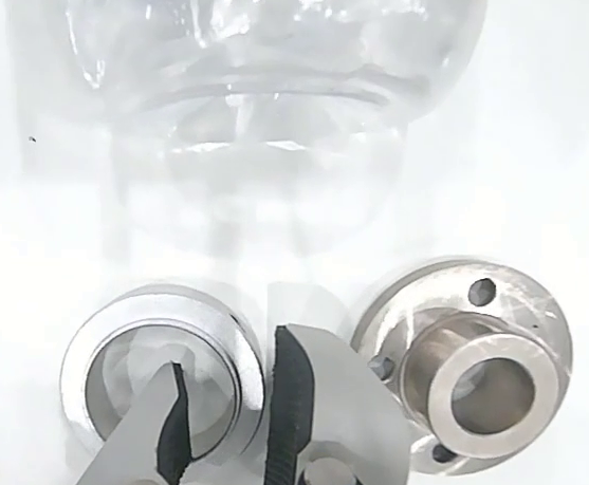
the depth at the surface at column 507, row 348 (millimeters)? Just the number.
119
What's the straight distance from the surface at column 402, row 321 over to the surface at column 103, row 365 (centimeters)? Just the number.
8
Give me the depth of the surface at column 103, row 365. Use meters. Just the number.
0.13
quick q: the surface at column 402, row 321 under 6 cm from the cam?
No
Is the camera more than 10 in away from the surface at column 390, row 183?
No
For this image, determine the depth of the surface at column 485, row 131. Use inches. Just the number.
5
